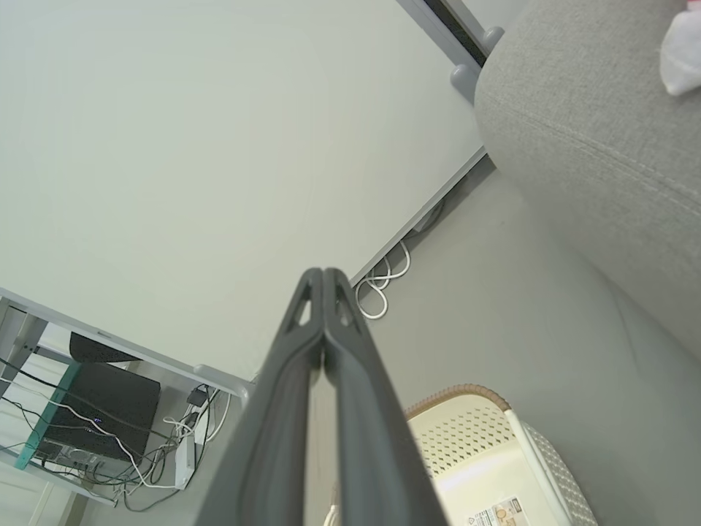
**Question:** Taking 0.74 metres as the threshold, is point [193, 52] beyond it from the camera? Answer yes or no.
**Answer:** No

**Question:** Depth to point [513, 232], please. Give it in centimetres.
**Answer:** 69.5

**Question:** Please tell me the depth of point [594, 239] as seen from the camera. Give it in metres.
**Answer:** 0.292

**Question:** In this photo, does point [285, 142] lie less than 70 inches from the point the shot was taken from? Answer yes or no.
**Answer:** Yes

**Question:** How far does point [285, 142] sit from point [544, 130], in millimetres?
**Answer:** 500

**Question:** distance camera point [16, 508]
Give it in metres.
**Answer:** 1.995

